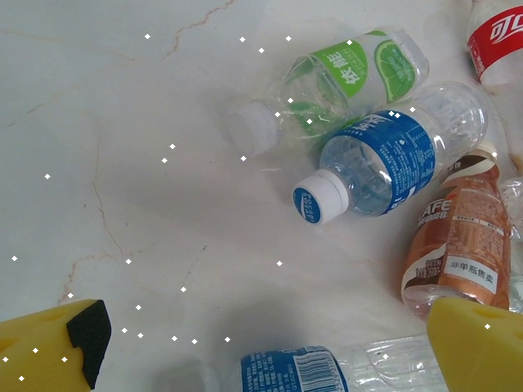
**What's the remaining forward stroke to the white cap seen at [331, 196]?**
9.9 centimeters

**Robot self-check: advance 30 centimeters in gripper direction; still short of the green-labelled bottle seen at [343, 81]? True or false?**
False

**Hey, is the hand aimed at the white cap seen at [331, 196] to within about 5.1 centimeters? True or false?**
True

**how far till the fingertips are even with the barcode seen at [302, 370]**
2.9 centimeters

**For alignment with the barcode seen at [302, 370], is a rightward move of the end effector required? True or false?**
True

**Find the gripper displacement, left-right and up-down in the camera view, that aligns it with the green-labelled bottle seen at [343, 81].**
Right 5.0 centimeters; up 4.9 centimeters

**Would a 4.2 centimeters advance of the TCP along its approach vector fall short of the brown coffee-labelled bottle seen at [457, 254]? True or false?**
True

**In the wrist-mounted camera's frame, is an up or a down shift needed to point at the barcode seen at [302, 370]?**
Down

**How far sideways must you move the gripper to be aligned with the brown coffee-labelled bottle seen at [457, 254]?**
Right 11.5 centimeters

